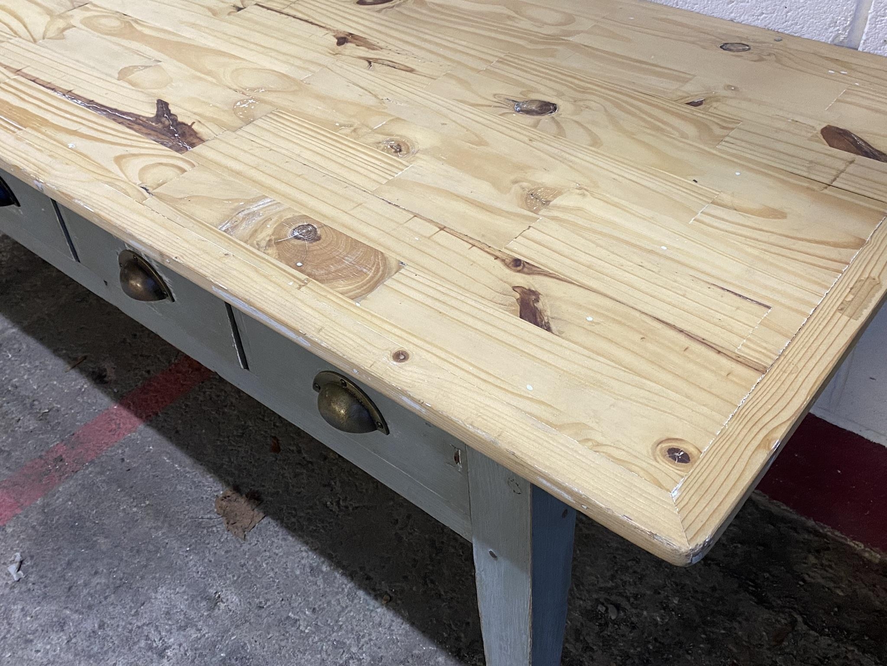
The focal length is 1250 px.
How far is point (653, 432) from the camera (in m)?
0.862
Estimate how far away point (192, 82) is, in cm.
120.0
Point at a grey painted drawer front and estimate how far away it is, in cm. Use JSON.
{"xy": [375, 451], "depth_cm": 107.9}
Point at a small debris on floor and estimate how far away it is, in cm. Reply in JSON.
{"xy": [238, 511], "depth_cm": 165.3}
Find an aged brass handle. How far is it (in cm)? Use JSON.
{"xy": [347, 405], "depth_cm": 102.2}
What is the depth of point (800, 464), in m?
1.567
